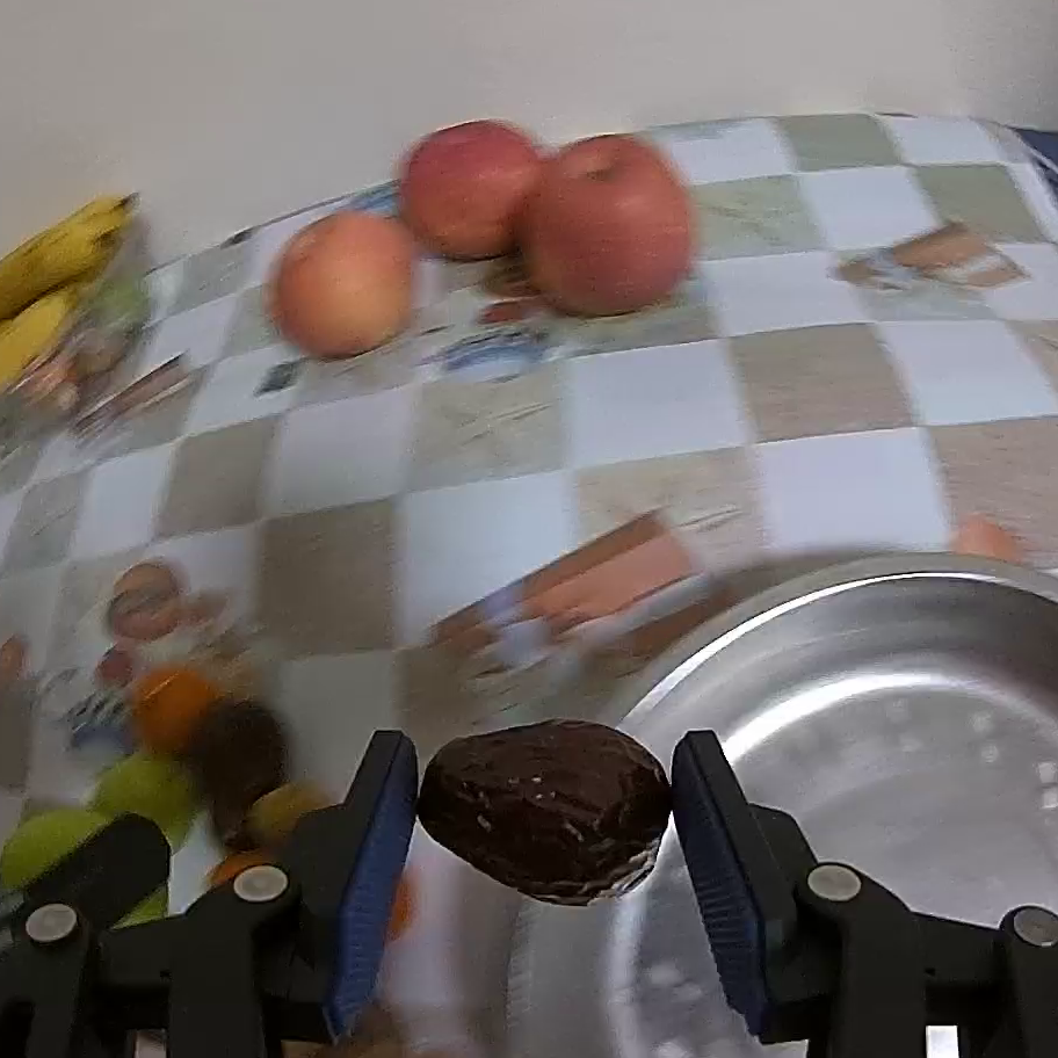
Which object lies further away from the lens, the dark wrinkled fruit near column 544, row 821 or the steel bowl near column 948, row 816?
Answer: the steel bowl
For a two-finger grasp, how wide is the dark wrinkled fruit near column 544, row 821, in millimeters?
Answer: 42 millimeters
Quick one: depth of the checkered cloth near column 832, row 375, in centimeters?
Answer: 25.1 centimeters
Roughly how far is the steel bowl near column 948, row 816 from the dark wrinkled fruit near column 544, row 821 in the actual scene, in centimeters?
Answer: 14.7 centimeters
